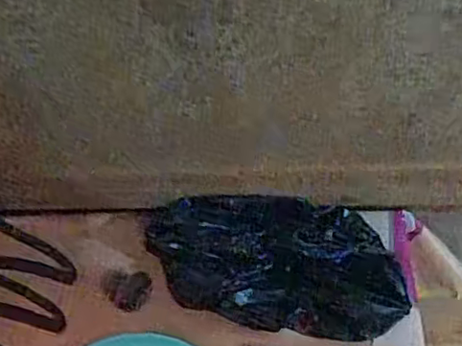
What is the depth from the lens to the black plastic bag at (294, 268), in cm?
59.6
